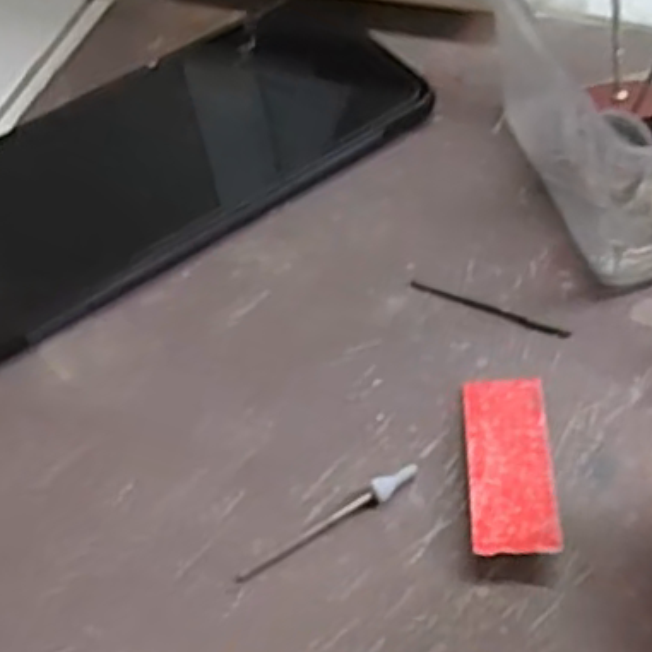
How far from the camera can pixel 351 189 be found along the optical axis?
309 mm

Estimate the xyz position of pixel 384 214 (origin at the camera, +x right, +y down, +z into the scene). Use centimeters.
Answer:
(1.9, -3.4, 30.2)

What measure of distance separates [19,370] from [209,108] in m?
0.116

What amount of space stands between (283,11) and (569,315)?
15.8cm

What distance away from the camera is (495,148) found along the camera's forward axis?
312 mm

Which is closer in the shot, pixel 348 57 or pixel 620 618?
pixel 620 618

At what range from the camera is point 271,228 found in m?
0.302

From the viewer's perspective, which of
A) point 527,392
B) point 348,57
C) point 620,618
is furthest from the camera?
point 348,57

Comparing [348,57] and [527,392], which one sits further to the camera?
[348,57]

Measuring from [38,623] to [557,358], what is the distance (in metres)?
0.145

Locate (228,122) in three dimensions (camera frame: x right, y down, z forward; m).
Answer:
(-0.032, -0.069, 0.346)

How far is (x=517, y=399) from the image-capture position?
253mm

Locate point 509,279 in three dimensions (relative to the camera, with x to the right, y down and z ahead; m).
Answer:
(0.054, -0.014, 0.280)

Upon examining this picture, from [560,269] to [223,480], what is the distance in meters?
0.113

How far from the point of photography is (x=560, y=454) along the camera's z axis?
0.245 metres

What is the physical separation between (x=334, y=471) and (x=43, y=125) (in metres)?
0.158

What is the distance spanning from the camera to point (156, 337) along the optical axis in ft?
0.930

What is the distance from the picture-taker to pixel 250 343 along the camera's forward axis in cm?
27.8

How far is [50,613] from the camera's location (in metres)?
0.239

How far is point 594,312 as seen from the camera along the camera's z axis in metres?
0.269

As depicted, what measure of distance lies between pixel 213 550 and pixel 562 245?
5.20 inches

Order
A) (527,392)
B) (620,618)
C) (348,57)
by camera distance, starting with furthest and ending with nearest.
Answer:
(348,57)
(527,392)
(620,618)
